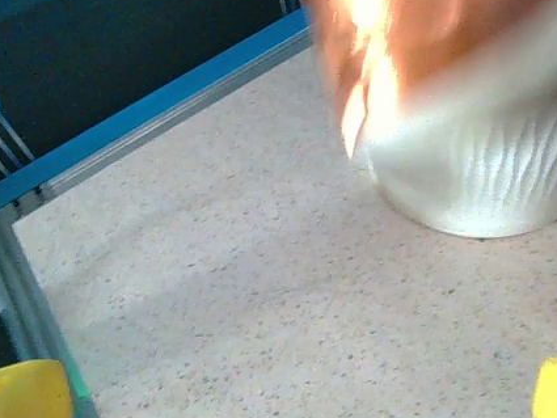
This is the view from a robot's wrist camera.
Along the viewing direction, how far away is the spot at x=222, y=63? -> 76.7 cm
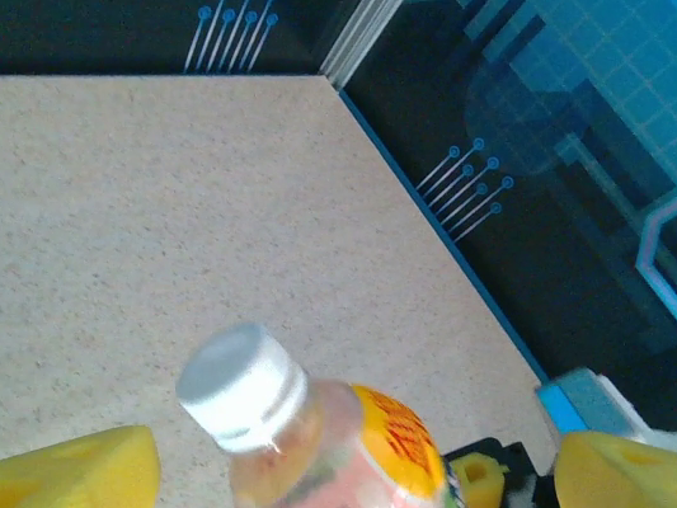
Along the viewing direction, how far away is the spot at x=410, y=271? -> 70.8 cm
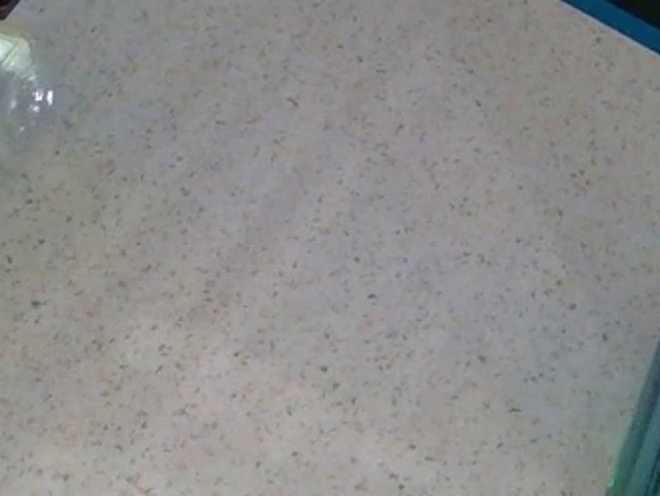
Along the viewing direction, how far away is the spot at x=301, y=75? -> 48.3 cm
